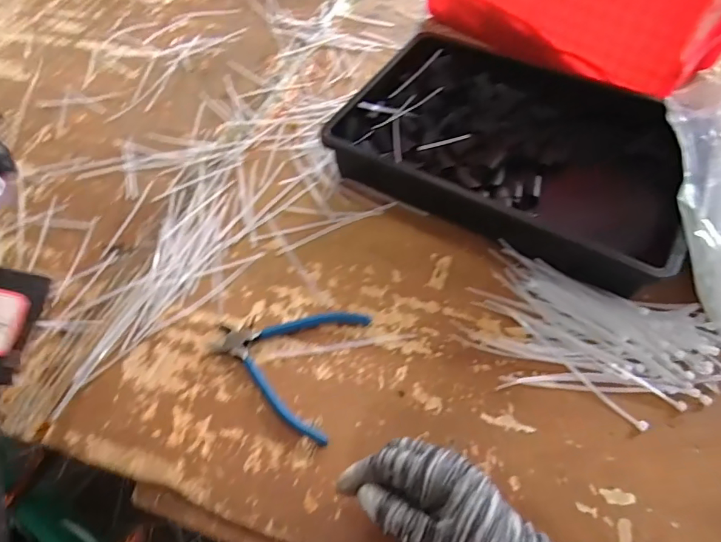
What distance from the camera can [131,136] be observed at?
1.963ft

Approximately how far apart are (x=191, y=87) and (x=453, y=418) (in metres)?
0.568

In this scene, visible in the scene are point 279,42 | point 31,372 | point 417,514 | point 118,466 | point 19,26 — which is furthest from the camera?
point 19,26

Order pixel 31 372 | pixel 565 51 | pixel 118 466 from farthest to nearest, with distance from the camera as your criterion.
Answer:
pixel 565 51 > pixel 31 372 > pixel 118 466

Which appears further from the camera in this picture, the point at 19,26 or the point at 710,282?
the point at 19,26

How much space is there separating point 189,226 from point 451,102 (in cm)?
34.4

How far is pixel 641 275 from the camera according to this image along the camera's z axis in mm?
388

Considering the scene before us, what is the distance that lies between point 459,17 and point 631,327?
1.735 feet

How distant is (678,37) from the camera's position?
50.3cm

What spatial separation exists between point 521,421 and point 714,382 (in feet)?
0.534

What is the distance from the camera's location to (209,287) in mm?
473

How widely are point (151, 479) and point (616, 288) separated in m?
0.442

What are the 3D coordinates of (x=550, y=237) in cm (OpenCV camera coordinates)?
(17.5, -3.0, 42.1)

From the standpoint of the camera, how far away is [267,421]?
0.393 metres

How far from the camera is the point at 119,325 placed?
44.4cm

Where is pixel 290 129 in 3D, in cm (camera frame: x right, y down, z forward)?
(-9.2, -18.5, 59.9)

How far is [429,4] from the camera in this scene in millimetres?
723

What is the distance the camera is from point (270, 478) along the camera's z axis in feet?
1.212

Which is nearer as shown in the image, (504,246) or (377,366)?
(377,366)

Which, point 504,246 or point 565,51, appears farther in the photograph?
point 565,51

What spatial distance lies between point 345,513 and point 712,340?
34.4 cm

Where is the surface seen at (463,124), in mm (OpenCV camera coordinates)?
(119, -169, 531)

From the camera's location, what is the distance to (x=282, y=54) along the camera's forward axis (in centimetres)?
69.1
